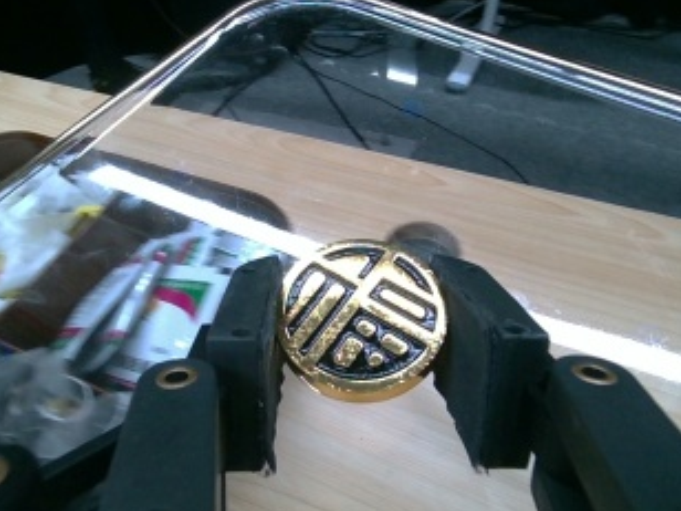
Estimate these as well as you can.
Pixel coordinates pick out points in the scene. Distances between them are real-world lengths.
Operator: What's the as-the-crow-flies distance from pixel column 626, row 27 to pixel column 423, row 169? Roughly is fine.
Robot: ~1.86 meters
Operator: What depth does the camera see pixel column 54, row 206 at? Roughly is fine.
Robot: ~0.29 meters
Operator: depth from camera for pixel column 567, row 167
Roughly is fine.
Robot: ~1.33 meters
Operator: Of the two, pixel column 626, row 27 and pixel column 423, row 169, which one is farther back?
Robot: Pixel column 626, row 27
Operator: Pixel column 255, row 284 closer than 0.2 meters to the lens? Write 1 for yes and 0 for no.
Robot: 1
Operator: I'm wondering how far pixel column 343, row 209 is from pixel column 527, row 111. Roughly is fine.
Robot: ~1.33 meters
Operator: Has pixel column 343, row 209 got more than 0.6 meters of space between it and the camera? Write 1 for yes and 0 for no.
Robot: 0
